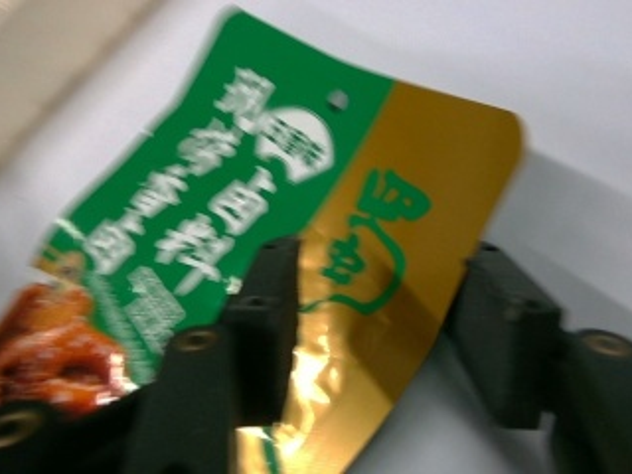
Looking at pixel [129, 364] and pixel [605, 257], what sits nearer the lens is pixel [605, 257].
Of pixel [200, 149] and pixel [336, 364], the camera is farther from pixel [200, 149].
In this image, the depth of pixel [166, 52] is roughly 23.9 cm.
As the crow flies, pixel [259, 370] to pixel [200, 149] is 12.2 cm.
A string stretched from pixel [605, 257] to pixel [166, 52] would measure 23.1 cm.
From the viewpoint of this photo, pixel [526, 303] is 7.0 cm away.
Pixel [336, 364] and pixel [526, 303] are 4.4 cm apart.
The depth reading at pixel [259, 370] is 7.5 cm.
